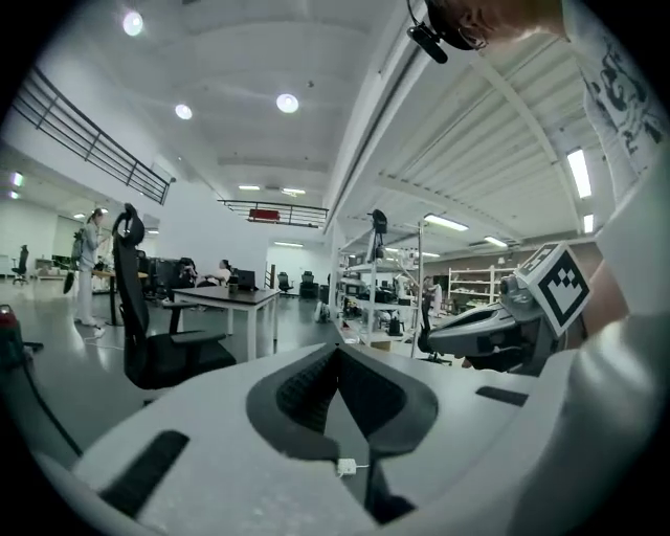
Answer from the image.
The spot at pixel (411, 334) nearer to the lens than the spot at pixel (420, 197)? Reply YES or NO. YES
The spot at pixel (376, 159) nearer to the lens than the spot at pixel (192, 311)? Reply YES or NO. YES
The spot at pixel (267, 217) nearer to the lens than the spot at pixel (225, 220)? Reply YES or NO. NO
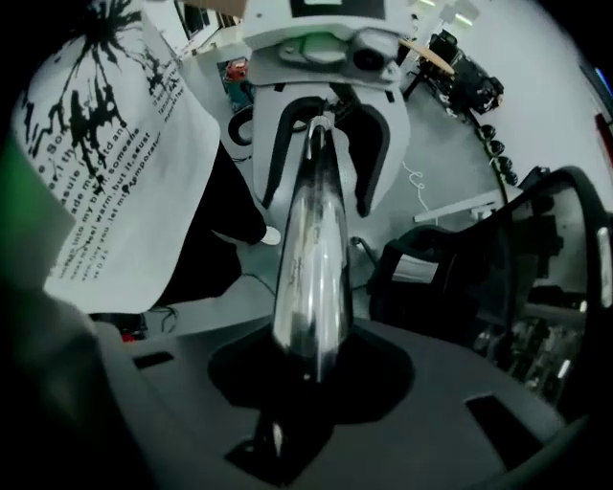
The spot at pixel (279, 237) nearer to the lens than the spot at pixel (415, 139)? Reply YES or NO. YES
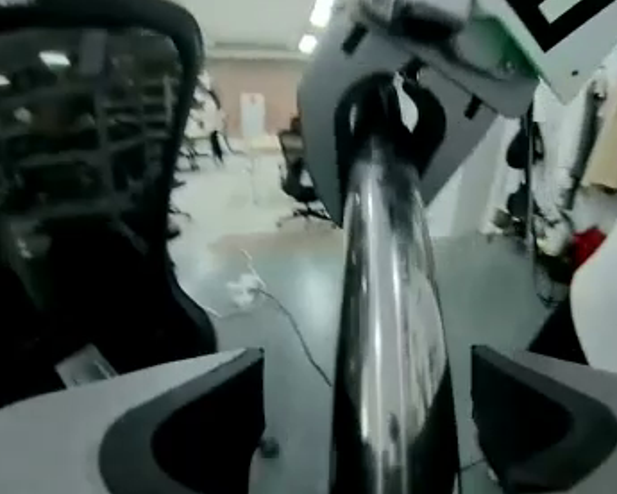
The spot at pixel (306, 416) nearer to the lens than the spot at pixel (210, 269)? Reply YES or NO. YES
